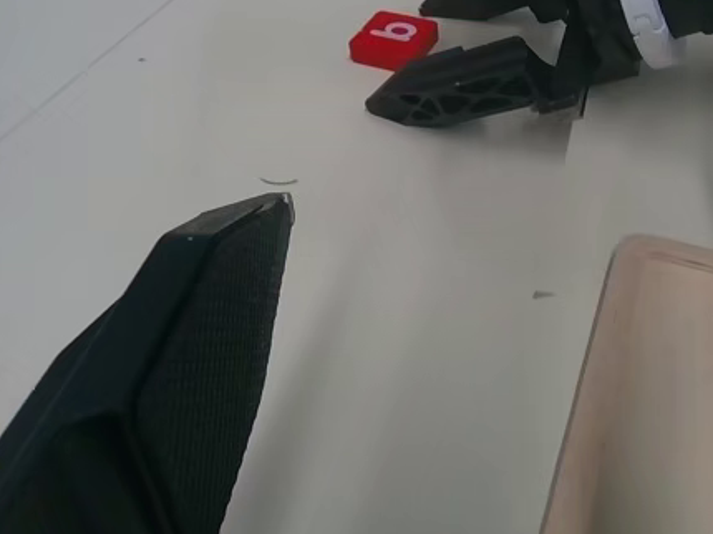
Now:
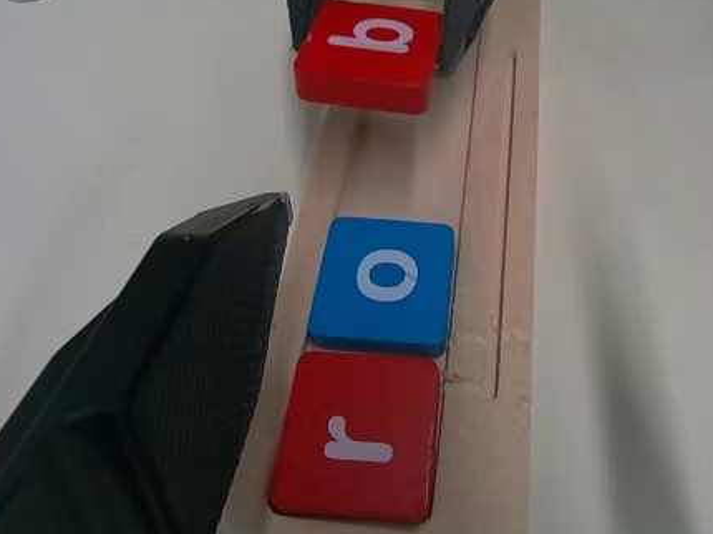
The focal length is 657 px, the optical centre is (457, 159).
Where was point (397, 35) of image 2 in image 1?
moved
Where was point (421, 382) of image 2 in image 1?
out of view
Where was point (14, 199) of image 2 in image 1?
hidden
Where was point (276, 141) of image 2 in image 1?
[508, 415]
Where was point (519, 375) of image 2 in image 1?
out of view
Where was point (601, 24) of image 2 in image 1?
out of view
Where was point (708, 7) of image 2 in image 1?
out of view
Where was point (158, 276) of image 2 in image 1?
on the gripper
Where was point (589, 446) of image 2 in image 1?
out of view
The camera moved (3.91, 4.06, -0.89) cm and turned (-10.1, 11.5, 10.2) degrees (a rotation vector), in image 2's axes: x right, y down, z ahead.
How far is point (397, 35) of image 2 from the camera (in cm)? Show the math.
Match in image 1: it moved, so can't triangulate
Depth by eye ≈ 16.1 cm
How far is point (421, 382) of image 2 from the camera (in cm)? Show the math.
Match in image 1: out of view, so can't triangulate
Depth by eye ≈ 13.5 cm
